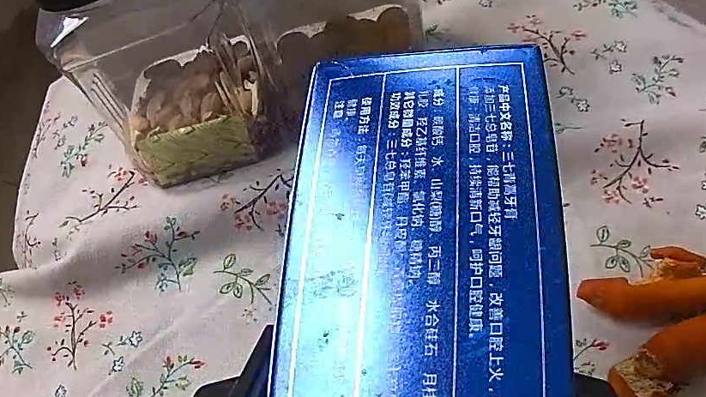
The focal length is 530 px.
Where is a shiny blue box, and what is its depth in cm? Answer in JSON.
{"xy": [421, 357], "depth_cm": 8.9}
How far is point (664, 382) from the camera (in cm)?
21.1
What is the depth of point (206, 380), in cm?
24.2
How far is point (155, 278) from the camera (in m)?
0.278
